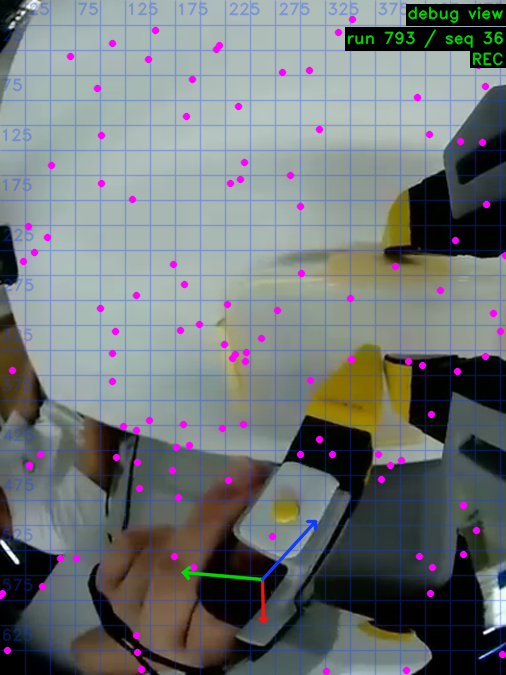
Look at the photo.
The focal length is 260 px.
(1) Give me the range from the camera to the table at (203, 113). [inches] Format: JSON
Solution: {"answer_in": 5.9}
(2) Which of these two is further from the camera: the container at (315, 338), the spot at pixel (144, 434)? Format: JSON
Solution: {"answer": "spot at pixel (144, 434)"}
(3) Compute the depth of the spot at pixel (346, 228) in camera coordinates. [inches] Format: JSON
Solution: {"answer_in": 6.6}
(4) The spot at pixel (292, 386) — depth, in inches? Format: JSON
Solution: {"answer_in": 9.4}
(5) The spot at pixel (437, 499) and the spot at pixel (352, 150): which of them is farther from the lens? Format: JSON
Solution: {"answer": "spot at pixel (437, 499)"}
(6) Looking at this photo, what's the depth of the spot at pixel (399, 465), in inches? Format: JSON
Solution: {"answer_in": 10.5}
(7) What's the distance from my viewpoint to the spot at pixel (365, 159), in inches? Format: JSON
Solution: {"answer_in": 5.6}
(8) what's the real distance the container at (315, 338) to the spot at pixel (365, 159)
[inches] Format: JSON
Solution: {"answer_in": 5.7}
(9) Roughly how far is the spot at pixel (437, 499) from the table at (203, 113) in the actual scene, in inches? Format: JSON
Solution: {"answer_in": 17.8}
